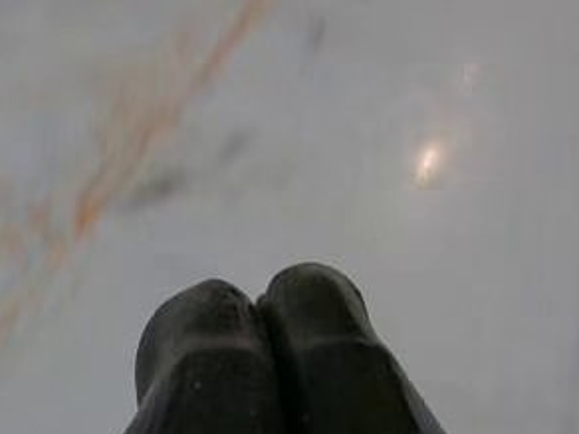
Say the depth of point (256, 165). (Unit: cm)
20.6 cm

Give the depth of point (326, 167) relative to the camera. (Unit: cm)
20.9 cm

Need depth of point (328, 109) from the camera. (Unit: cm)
22.6 cm

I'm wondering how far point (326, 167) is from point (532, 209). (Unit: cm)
5.2 cm

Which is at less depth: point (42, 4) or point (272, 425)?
point (272, 425)

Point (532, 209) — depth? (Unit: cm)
20.7 cm

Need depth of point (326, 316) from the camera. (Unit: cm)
8.7 cm

